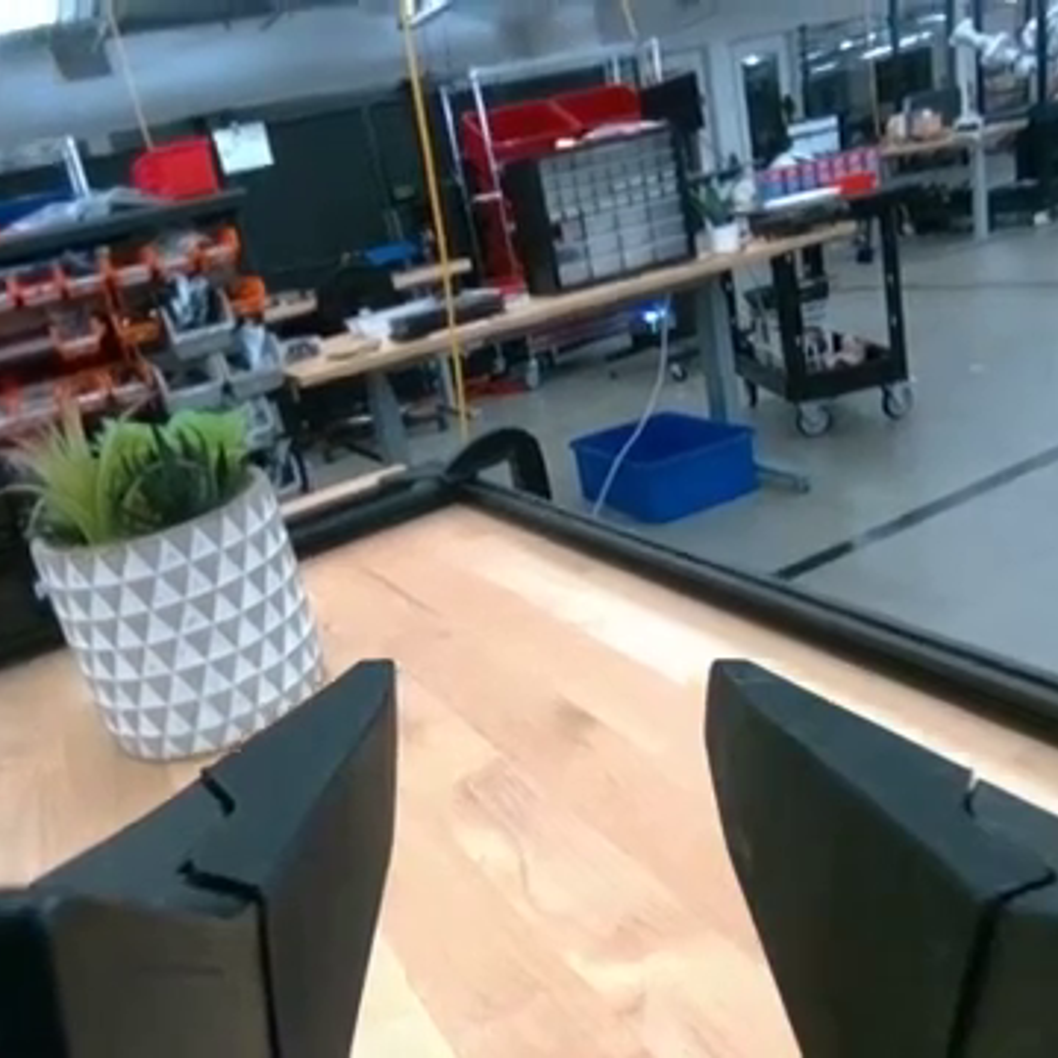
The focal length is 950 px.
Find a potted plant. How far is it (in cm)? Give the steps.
Location: (154, 518)
Edges: (55, 607), (285, 536)
Size in the image = sqrt((285 - 55)^2 + (607 - 536)^2) = 241 px
Physical size: about 12.2 cm
Distance from the camera = focal length * physical size / size in the image = 950 * 12.2 / 241 = 48.1 cm
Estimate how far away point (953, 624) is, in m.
1.92
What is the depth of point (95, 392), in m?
2.11
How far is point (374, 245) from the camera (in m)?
3.71
